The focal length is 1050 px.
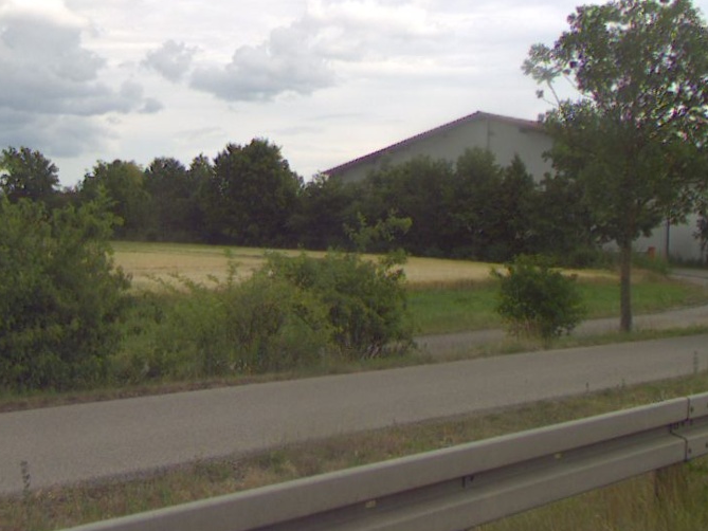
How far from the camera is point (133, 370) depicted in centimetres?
1185

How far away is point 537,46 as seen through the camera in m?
22.6

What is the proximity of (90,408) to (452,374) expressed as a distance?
5.11m

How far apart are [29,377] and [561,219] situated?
53400 mm

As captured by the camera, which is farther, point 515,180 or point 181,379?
point 515,180

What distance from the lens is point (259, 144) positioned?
7521 centimetres

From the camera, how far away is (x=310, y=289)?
1375 centimetres

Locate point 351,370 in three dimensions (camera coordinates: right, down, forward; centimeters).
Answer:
(-6, 122, 1300)

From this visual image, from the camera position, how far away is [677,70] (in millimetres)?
21072

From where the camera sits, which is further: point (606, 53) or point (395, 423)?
point (606, 53)

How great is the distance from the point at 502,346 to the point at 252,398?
6967 mm

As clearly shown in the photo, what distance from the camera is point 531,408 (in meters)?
10.7

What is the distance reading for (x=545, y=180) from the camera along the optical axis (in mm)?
64895

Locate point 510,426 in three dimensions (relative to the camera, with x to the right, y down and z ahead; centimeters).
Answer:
(129, 134, 972)

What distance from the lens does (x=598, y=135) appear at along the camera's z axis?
21.4 m

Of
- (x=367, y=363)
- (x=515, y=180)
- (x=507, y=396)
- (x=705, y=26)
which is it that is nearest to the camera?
(x=507, y=396)

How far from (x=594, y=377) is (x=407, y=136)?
70189 millimetres

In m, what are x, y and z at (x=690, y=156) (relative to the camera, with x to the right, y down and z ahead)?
(5.80, -1.90, 20.76)

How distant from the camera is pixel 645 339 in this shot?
19.4m

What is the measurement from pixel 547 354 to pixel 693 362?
5.91ft

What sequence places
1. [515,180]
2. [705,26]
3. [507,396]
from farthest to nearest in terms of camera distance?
[515,180] > [705,26] > [507,396]

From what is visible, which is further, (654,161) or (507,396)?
(654,161)

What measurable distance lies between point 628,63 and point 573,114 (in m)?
1.40
